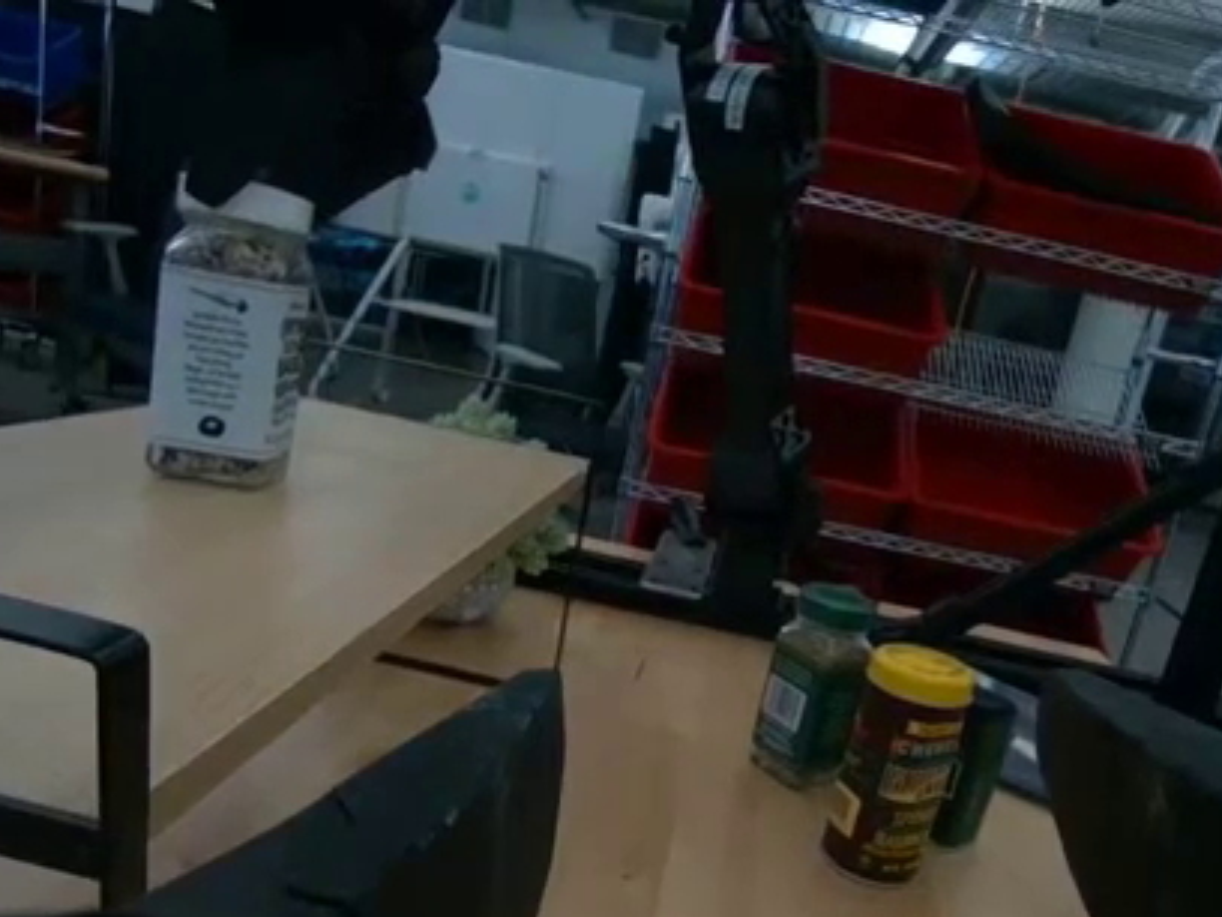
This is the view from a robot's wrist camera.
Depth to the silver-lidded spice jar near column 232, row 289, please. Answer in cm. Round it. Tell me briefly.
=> The camera is separated from the silver-lidded spice jar near column 232, row 289 by 32 centimeters.
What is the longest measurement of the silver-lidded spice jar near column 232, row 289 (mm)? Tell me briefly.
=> Physically, the silver-lidded spice jar near column 232, row 289 is about 99 millimeters in length.
